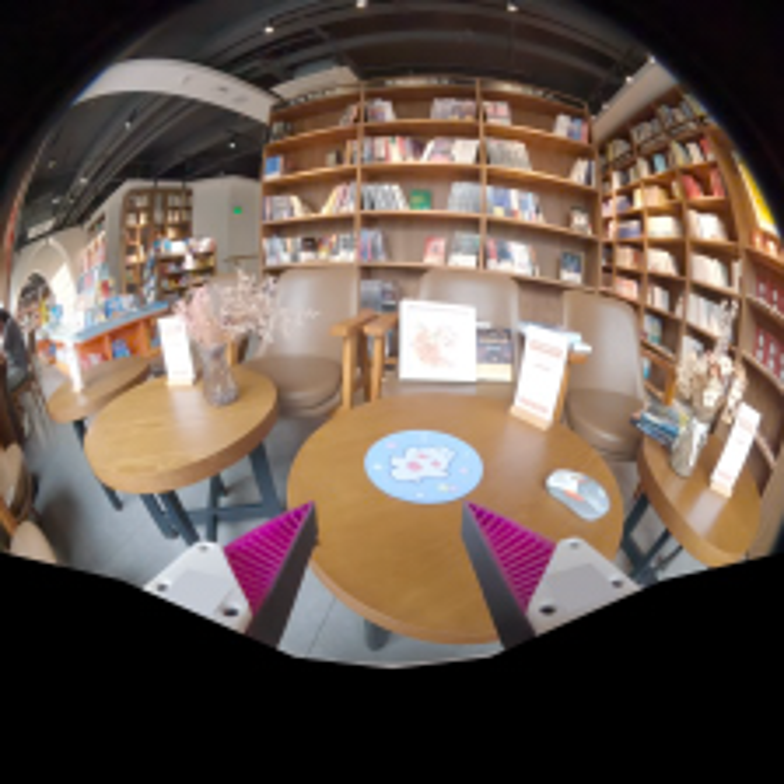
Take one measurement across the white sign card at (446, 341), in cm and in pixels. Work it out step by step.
True size ~ 27.9 cm
Endpoints: (400, 341), (474, 341)
Size in the image = 474 - 400 = 74 px
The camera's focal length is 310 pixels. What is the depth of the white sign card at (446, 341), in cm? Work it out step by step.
Distance = focal length * true size / size in the image = 310 * 27.9 / 74 = 116.9 cm
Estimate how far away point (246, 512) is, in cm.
85.9
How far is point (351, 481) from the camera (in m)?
0.47
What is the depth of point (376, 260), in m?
2.05
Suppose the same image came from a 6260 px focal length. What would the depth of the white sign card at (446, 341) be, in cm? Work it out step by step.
Distance = focal length * true size / size in the image = 6260 * 27.9 / 74 = 2360.2 cm
